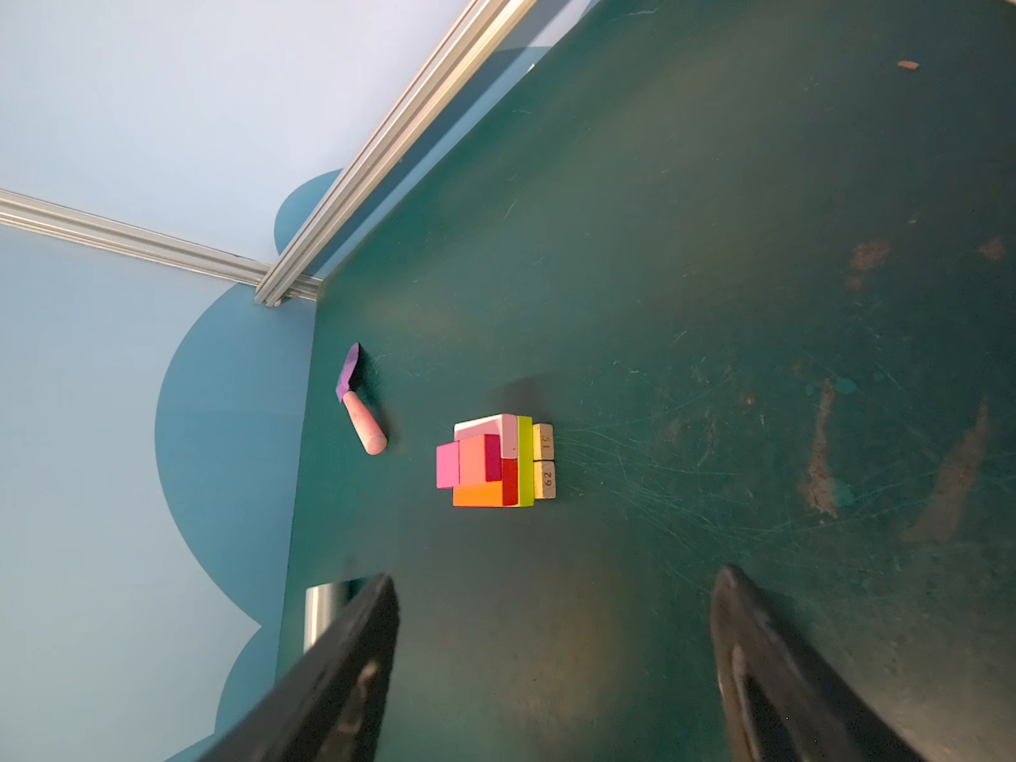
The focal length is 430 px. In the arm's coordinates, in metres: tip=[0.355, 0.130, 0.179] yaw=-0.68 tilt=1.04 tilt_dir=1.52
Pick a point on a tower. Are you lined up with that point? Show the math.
Tower: pixel (497, 461)
Spot straight below the gripper: (785, 538)
Offset right in the image ≈ -0.164 m
Offset up in the image ≈ 0.040 m
Image right, in the arm's axes = (cos(yaw), sin(yaw)) = (cos(-0.68), sin(-0.68)) = (0.778, -0.629)
Image up, in the arm's axes = (-sin(yaw), cos(yaw)) = (0.629, 0.778)
Move = offset right · image right + offset up · image up = -0.164 · (0.778, -0.629) + 0.040 · (0.629, 0.778) = (-0.102, 0.134) m
New position = tip + move = (0.355, 0.130) + (-0.102, 0.134) = (0.253, 0.264) m
Length of the move = √((-0.102)² + 0.134²) = 0.168 m
Lined up (within 0.02 m)? 0.168 ≥ 0.02, so no
